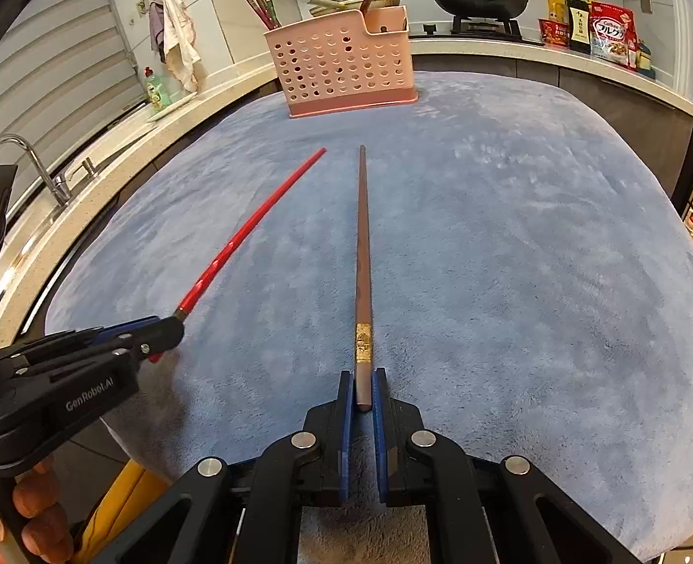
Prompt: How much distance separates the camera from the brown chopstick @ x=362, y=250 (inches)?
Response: 6.9

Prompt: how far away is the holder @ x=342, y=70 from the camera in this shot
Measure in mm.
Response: 326

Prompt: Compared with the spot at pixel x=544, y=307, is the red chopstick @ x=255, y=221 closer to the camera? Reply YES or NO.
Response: NO

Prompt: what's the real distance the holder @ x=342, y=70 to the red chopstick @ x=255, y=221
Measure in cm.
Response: 26.1

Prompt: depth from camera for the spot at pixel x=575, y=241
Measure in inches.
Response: 5.8

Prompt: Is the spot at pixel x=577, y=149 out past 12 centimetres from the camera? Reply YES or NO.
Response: YES

